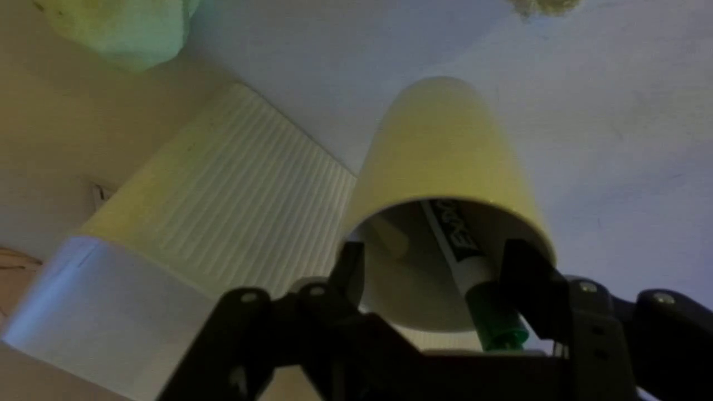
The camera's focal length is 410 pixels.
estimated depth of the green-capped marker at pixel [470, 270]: 7 inches
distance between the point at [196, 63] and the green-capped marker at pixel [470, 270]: 10 inches
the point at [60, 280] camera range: 16 inches
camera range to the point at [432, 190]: 5 inches
